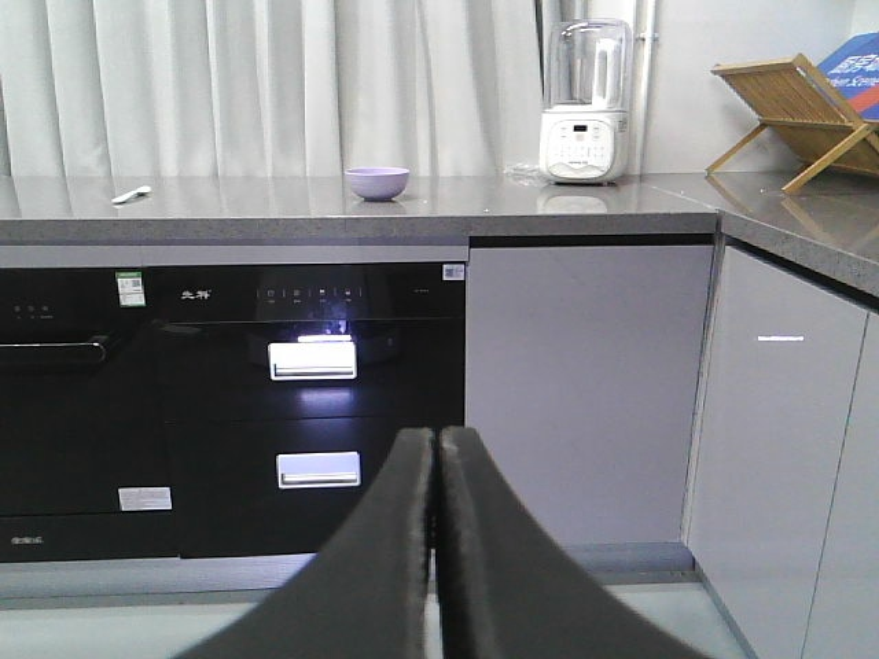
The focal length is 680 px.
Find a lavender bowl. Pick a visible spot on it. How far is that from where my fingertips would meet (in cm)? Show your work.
Where the fingertips would meet: pixel (440, 478), depth ≈ 12.0 cm
Lavender bowl: pixel (378, 180), depth ≈ 134.7 cm
Ahead = object depth − fingertip depth = 134.7 − 12.0 = 122.7 cm
Right of the fingertips ≈ -12.1 cm
Down from the fingertips ≈ -28.3 cm
Total distance = √(ahead² + right² + down²) = √(122.7² + (-12.1)² + (-28.3)²) = 126.5 cm
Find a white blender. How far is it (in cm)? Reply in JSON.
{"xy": [588, 102], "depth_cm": 163.0}
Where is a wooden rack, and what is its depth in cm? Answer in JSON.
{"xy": [795, 116], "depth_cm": 157.2}
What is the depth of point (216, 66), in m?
1.609
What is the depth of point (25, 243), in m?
1.214
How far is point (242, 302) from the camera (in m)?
1.217
